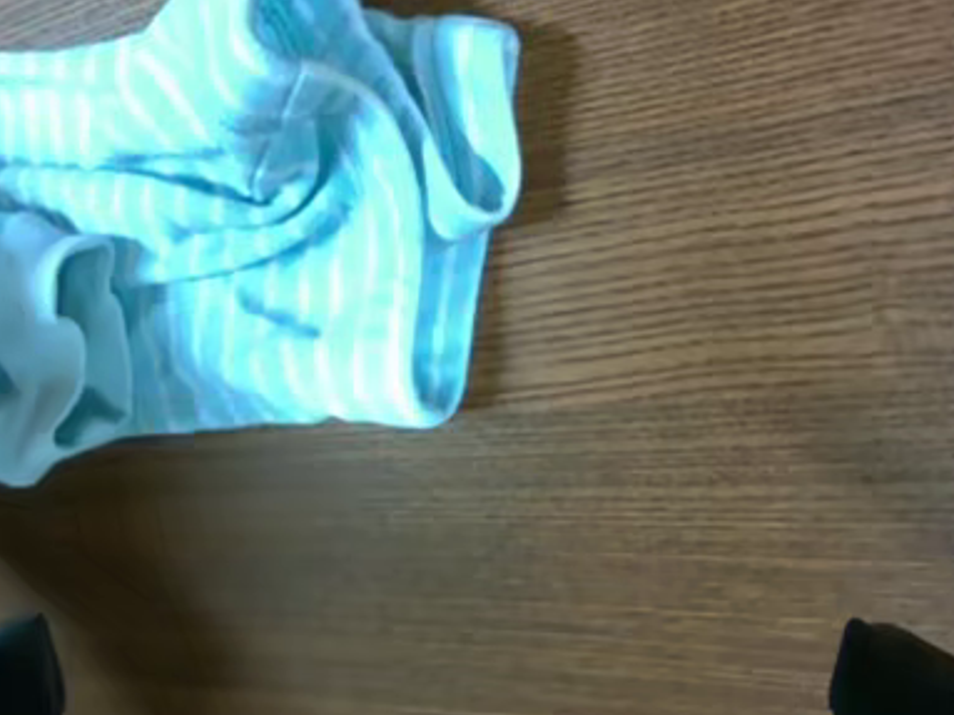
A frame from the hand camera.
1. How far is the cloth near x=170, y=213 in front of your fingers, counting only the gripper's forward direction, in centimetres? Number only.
12.3
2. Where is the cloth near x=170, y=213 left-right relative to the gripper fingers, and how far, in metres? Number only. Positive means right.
-0.073
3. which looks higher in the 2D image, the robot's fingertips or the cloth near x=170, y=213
the cloth near x=170, y=213
